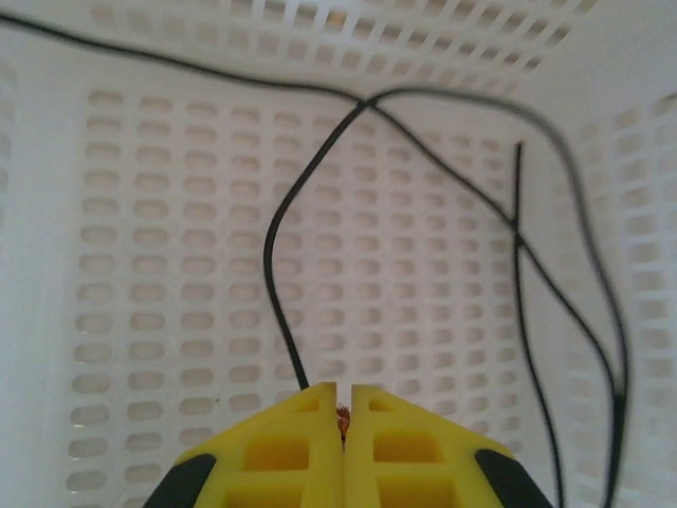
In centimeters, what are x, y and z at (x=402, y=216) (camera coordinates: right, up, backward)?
(2.6, 1.5, -16.9)

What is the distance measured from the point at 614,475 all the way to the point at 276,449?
0.498ft

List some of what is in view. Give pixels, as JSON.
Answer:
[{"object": "black cable", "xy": [277, 212]}]

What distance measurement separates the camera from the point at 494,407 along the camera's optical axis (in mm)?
172

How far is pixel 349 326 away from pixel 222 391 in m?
0.050

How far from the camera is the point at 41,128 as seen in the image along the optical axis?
125 mm

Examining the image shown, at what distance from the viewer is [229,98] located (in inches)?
5.98

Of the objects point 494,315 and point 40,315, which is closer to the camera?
point 40,315

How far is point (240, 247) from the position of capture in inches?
5.81

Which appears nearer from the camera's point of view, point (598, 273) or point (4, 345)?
point (4, 345)

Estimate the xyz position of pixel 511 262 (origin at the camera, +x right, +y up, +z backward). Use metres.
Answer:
(0.076, -0.004, -0.183)

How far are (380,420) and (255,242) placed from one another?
9.0 centimetres

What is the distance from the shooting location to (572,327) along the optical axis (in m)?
0.173

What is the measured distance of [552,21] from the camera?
0.149 m

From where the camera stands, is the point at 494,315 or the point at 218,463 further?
the point at 494,315

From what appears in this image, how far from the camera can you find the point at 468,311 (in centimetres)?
17.3

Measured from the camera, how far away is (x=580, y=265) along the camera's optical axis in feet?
0.566

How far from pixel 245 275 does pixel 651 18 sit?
0.165m
